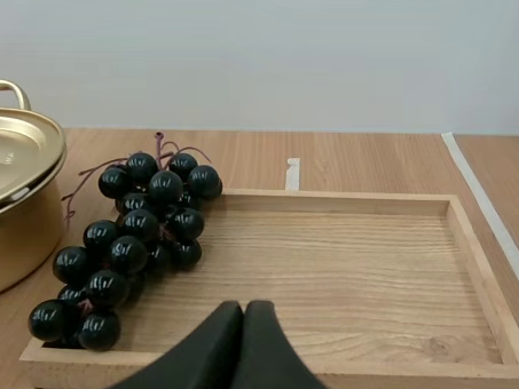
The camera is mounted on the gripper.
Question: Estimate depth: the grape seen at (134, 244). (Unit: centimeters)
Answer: Around 24 centimeters.

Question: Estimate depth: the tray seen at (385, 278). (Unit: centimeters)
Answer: Around 29 centimeters.

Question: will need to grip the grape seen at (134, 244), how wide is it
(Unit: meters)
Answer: Best guess: 0.02 meters.

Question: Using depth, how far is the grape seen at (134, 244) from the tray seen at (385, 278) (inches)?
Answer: Around 6 inches, point to point.

